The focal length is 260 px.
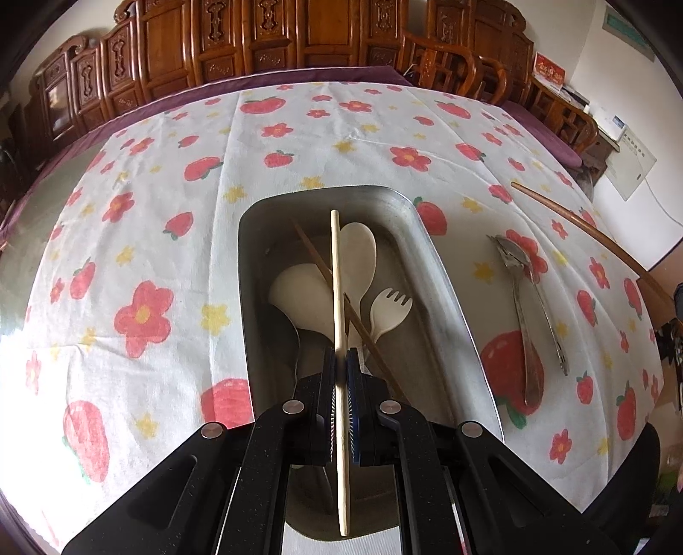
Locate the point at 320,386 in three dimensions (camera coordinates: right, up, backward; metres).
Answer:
(-0.008, -0.035, -0.092)

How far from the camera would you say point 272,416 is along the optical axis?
7.4 centimetres

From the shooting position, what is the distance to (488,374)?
177mm

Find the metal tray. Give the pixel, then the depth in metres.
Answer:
(431,256), 0.162 metres

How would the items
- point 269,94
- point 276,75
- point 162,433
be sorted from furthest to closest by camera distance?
1. point 276,75
2. point 269,94
3. point 162,433

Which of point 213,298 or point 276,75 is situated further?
point 276,75

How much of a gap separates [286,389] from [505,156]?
1.548 ft

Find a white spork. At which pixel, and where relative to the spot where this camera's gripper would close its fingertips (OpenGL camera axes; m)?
(389, 308), offset (0.033, 0.023, -0.044)

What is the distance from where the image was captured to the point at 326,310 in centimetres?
16.9

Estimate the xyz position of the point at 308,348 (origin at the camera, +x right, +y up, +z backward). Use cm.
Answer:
(-2.2, -4.0, -17.7)

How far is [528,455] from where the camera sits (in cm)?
14.3

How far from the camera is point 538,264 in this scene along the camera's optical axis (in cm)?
23.5

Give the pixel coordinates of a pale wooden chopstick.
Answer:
(337, 265)

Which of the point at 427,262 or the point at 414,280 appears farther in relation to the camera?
the point at 414,280

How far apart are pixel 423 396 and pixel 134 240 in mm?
310

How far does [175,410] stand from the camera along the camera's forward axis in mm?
148

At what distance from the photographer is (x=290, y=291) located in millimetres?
173

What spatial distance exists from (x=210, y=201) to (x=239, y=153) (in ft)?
0.296

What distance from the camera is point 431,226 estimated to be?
24.1 cm

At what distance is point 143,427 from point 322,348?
0.515ft
